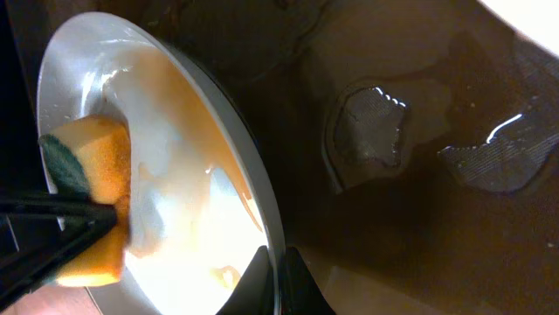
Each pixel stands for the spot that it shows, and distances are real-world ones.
* **distance from the spot at pixel 395,130 to the spot at pixel 514,45:** 0.03 m
* **more distant: the spot at pixel 394,183 or the spot at pixel 514,45:** the spot at pixel 394,183
* **the spot at pixel 395,130 distance from viewpoint:** 0.08 m
* **the spot at pixel 446,146-to-spot at pixel 88,192 depth gap:** 0.09 m
* **less depth (the spot at pixel 84,129 vs the spot at pixel 479,127):** the spot at pixel 479,127
